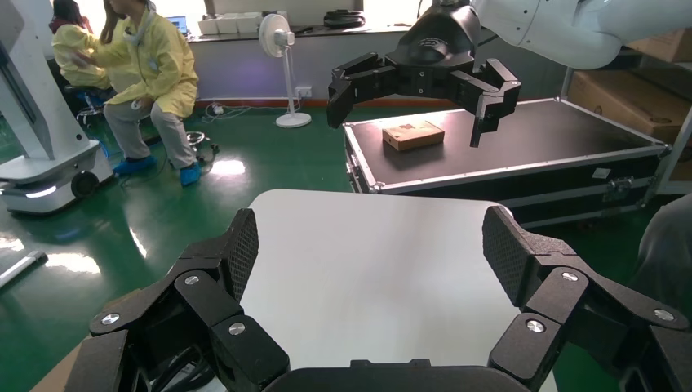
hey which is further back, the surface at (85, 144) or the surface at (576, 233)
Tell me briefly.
The surface at (85, 144) is further.
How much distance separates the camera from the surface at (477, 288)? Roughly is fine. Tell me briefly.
I'd estimate 0.6 m.
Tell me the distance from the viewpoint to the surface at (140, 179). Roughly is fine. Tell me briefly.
It's 2.6 m away.
